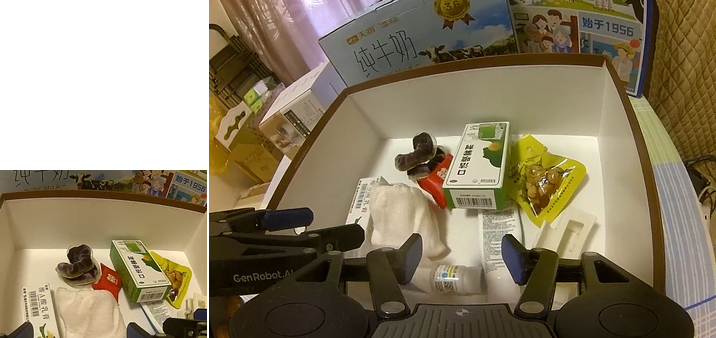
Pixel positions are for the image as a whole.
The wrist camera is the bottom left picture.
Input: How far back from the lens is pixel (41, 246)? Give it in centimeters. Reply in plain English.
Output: Somewhere near 32.2 cm.
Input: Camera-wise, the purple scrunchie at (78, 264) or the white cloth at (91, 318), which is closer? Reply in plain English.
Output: The white cloth is closer to the camera.
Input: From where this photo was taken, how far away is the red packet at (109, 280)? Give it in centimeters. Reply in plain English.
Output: Roughly 27.4 cm.
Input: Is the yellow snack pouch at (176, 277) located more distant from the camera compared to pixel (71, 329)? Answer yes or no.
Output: yes
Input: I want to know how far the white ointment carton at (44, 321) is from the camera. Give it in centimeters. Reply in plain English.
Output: 21.4 cm or so.
